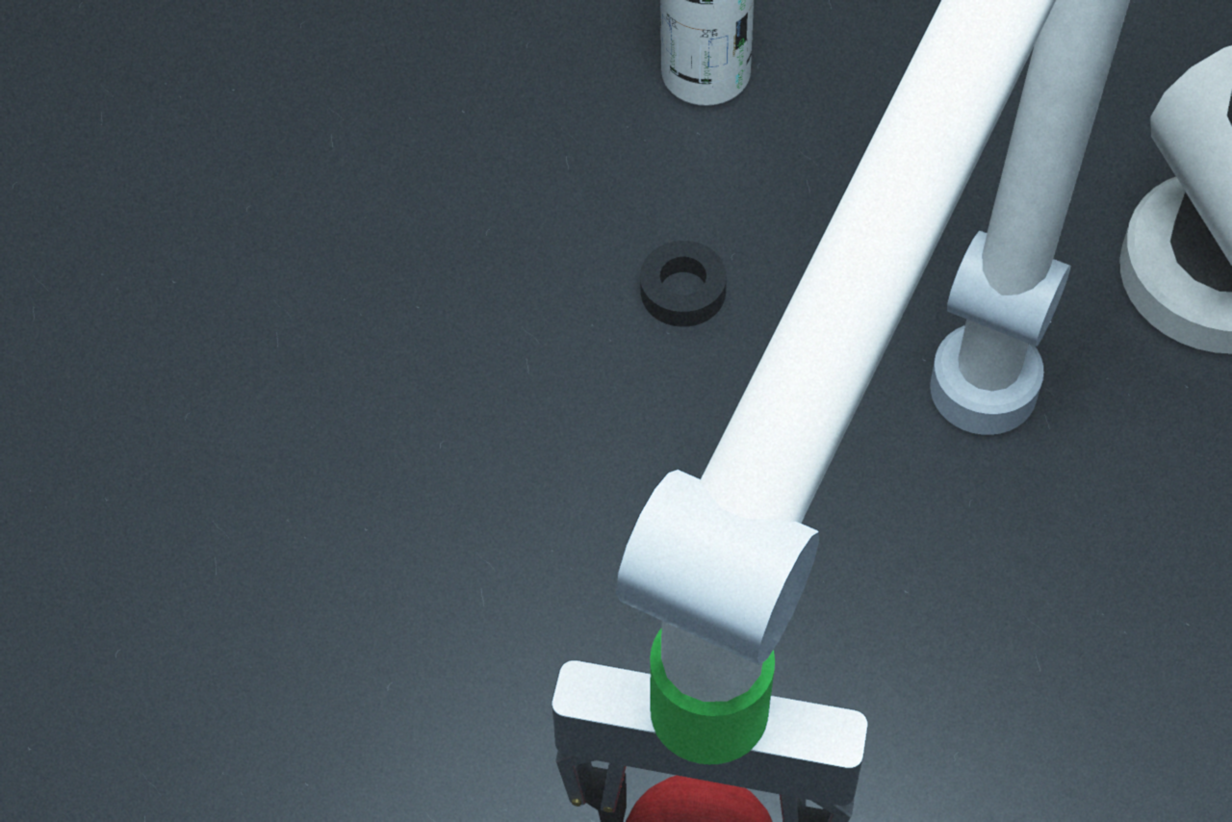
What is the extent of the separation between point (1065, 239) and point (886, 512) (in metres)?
0.26

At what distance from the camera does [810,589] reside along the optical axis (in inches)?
49.61

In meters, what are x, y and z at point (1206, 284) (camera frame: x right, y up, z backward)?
(0.394, 0.084, -1.326)

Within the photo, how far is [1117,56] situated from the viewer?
1.48 meters

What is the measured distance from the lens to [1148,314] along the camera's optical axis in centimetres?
134.6

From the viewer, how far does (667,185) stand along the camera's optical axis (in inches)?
56.19

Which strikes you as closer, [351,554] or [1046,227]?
[1046,227]

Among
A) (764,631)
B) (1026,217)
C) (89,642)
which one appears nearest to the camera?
(764,631)

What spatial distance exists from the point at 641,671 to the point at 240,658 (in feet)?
0.83

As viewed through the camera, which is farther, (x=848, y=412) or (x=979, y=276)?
(x=979, y=276)

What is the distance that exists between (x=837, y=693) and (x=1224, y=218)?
379 millimetres

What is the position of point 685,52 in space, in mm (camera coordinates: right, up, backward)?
(50, 255, -1414)

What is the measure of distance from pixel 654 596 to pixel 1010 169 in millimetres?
493

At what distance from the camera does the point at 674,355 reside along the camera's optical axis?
135.3cm

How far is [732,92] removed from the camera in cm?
145.5

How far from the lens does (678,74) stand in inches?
56.70

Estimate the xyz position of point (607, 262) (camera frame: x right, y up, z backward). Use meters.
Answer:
(-0.006, 0.104, -1.394)

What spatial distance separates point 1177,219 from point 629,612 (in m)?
0.45

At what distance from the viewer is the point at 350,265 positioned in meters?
1.40

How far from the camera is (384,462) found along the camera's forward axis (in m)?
1.32

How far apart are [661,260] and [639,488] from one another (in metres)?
0.17

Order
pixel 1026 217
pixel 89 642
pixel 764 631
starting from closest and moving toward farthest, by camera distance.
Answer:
pixel 764 631 → pixel 1026 217 → pixel 89 642
